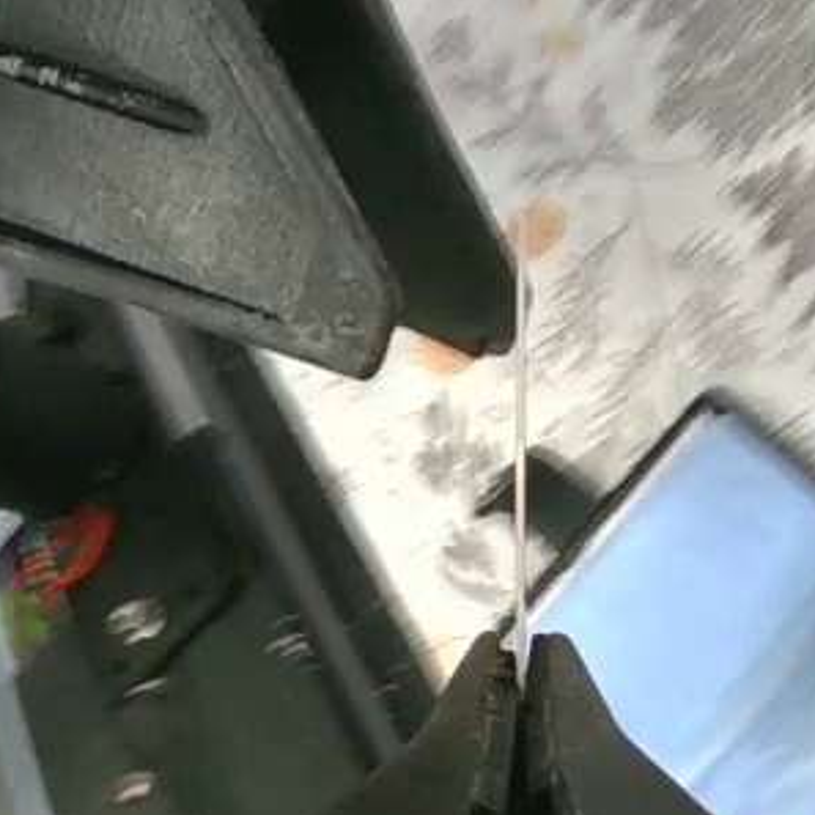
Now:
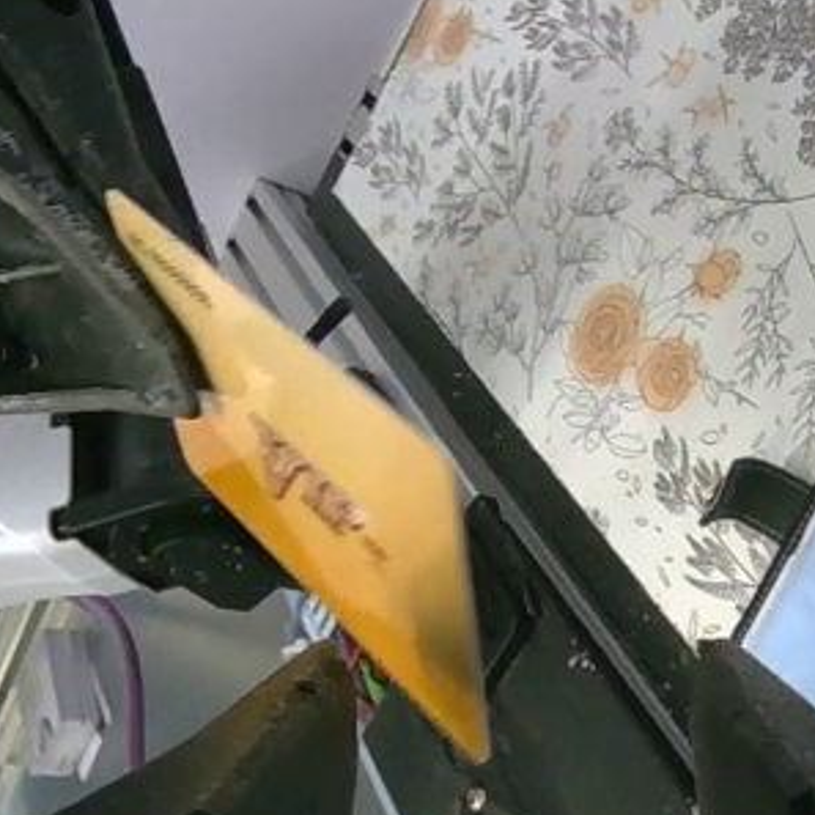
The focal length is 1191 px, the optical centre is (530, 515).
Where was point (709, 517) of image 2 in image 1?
[479, 506]
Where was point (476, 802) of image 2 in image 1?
[136, 787]
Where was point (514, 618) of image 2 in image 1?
[221, 579]
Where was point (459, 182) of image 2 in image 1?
hidden
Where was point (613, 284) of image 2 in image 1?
hidden
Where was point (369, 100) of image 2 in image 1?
out of view
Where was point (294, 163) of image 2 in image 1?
out of view
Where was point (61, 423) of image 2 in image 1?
out of view
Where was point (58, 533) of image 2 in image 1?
out of view
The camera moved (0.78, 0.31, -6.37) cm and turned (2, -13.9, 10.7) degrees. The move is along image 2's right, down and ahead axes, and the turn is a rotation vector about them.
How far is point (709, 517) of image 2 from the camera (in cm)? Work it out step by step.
Same point in image 1: (479, 506)
Lens distortion: small
Corrected for the turn = (479, 506) rotated by (-2, 13.9, -10.7) degrees = (773, 530)
Disparity in x = 773 - 709 = 64 px
Pixels from centre = 773 - 530 = 243 px
Depth = (focal length * move right - pixels from centre * move ahead) / disparity = (1191 * 0.78 - 243 * (-6.37)) / 64 = (928.98 - (-1547.91)) / 64 = 2476.89 / 64 = 38.7 cm
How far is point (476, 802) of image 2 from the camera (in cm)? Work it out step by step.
Same point in image 1: (136, 787)
Lens distortion: small
Corrected for the turn = (136, 787) rotated by (-2, 13.9, -10.7) degrees = (493, 858)
Disparity in y = 858 - 802 = 56 px
Pixels from centre = 858 - 515 = 343 px
Depth = (focal length * move down - pixels from centre * move ahead) / disparity = (1191 * 0.31 - 343 * (-6.37)) / 56 = (369.21 - (-2184.91)) / 56 = 2554.12 / 56 = 45.6 cm
